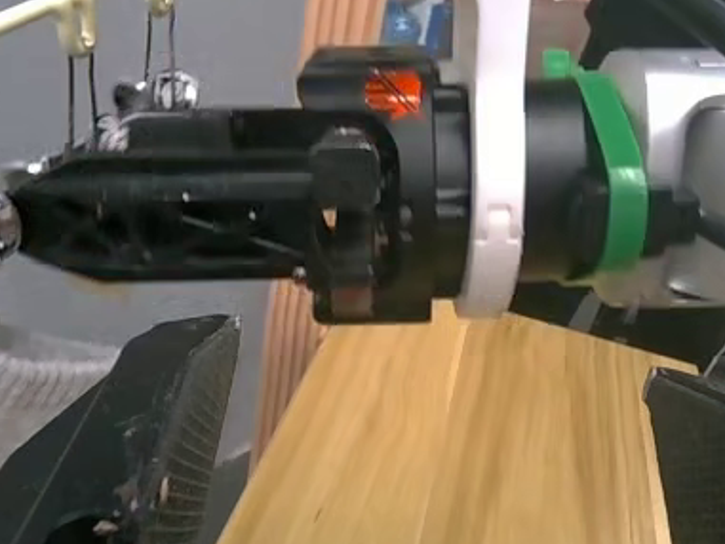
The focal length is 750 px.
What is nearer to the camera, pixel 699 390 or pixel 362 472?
pixel 699 390

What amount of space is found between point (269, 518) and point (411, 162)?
0.757 feet

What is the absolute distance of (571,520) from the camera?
13.41 inches

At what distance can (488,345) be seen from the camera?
0.466m

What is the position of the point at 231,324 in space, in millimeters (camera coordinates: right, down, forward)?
(-17, 7, 96)

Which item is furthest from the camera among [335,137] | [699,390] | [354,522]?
[354,522]

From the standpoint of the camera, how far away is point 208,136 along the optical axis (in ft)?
0.505

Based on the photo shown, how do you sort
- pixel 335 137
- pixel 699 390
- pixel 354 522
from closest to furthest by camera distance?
pixel 699 390
pixel 335 137
pixel 354 522

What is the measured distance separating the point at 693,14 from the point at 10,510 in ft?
0.396

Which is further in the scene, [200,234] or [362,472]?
[362,472]

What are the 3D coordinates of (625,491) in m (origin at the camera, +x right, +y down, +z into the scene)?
(0.131, 0.110, 0.359)

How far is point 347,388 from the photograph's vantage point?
0.417 metres

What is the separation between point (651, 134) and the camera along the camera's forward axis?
0.494 ft

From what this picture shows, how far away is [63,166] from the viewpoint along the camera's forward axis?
0.146 m

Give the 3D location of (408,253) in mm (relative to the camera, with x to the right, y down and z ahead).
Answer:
(9, -3, 145)

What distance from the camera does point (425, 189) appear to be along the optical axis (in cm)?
14.3

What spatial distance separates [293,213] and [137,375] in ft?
0.226

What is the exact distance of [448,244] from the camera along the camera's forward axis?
0.478 feet

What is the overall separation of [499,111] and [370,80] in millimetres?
28

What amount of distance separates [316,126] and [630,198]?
63 mm

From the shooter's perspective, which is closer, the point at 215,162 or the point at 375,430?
the point at 215,162

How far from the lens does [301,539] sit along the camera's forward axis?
318mm

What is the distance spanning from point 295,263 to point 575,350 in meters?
0.359
